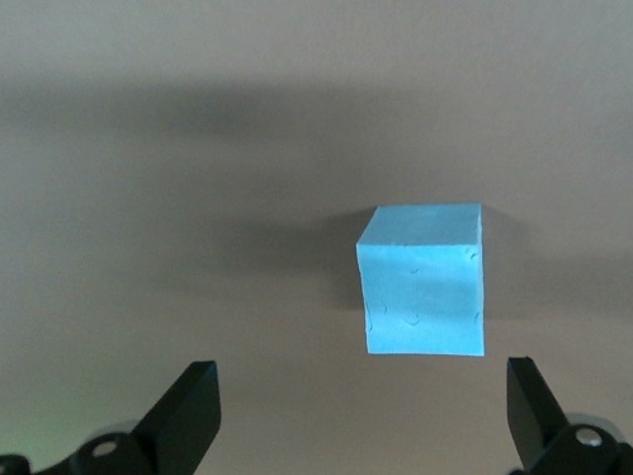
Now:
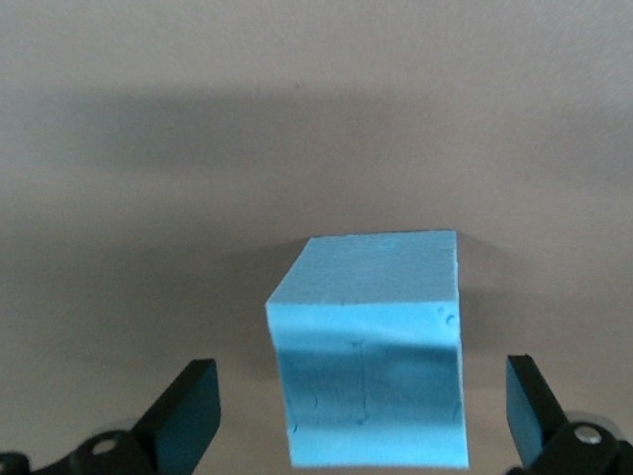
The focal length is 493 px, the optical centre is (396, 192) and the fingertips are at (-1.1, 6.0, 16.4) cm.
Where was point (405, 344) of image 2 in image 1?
[444, 273]
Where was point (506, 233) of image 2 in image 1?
[518, 205]
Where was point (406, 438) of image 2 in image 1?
[443, 337]
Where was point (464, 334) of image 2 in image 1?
[486, 279]
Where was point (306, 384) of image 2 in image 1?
[379, 297]
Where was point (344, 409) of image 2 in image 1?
[404, 315]
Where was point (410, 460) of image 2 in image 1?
[446, 351]
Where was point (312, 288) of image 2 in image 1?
[384, 237]
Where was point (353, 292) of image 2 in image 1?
[411, 239]
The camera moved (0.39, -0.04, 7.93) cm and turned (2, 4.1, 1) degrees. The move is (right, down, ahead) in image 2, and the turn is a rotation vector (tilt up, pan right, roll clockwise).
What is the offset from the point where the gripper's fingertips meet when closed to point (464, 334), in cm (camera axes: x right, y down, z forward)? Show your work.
In image 1: (486, 279)
Lens distortion: small
With the camera's turn undone = (486, 279) rotated by (-2, -4.1, -1) degrees = (452, 295)
Parallax in y = 295 - 334 = -39 px
Pixels from centre = 295 - 192 = 103 px
Depth = (focal length * move down - pixels from centre * move ahead) / parallax = (493 * (-0.04) - 103 * 7.93) / (-39) = (-19.72 - 816.79) / (-39) = -836.51 / (-39) = 21.4 cm
Right of the camera = (x - centre x) * depth / focal length = (464 - 396) * 21.4 / 493 = 3.0 cm
Down from the camera = (y - centre y) * depth / focal length = (334 - 192) * 21.4 / 493 = 6.2 cm
From the fingertips = (right, down, depth) - fingertips = (3.0, 6.2, 21.4) - (-1.1, 6.0, 16.4) = (4.1, 0.2, 5.0) cm
Is that point where the fingertips would close? no
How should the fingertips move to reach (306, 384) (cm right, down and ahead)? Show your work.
In image 1: (379, 297)
Lens distortion: small
With the camera's turn undone = (379, 297) rotated by (-2, -4.1, -1) degrees = (345, 316)
Parallax in y = 316 - 384 = -68 px
Pixels from centre = 316 - 192 = 124 px
Depth = (focal length * move down - pixels from centre * move ahead) / parallax = (493 * (-0.04) - 124 * 7.93) / (-68) = (-19.72 - 983.32) / (-68) = -1003.04 / (-68) = 14.8 cm
Right of the camera = (x - centre x) * depth / focal length = (306 - 396) * 14.8 / 493 = -2.7 cm
Down from the camera = (y - centre y) * depth / focal length = (384 - 192) * 14.8 / 493 = 5.8 cm
From the fingertips = (right, down, depth) - fingertips = (-2.7, 5.8, 14.8) - (-1.1, 6.0, 16.4) = (-1.6, -0.2, -1.6) cm
Is that point where the fingertips would close? yes
